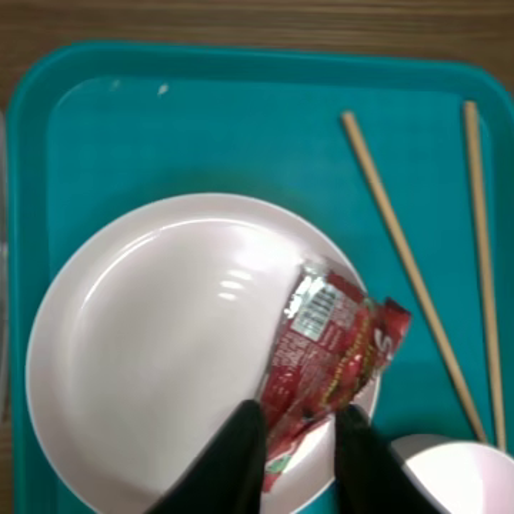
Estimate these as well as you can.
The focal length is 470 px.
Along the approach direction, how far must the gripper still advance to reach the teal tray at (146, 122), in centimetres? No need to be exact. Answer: I'd say 20 centimetres.
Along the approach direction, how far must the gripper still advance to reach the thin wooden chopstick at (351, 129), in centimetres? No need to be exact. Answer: I'd say 22 centimetres.
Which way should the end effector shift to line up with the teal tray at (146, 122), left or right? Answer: For the teal tray at (146, 122), it's left.
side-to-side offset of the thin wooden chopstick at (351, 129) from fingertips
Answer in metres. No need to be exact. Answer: Around 0.03 metres right.
